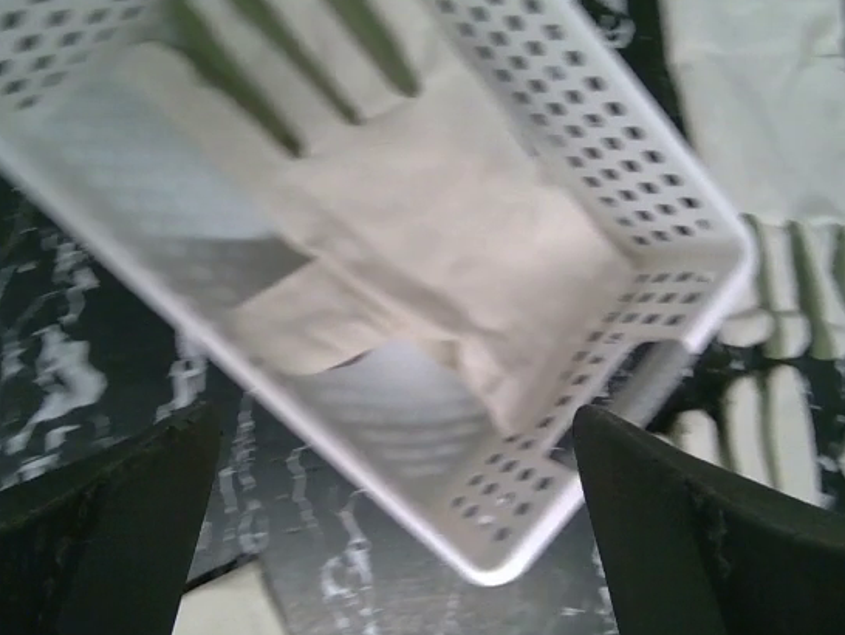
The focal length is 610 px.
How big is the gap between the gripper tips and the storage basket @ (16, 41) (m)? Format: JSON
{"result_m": 0.203}

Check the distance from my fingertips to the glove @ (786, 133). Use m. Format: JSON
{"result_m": 0.380}

